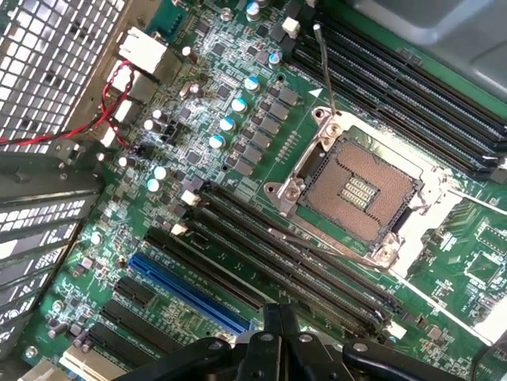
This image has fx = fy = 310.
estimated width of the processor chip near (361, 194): 5.8 cm
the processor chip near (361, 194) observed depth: 19.7 cm
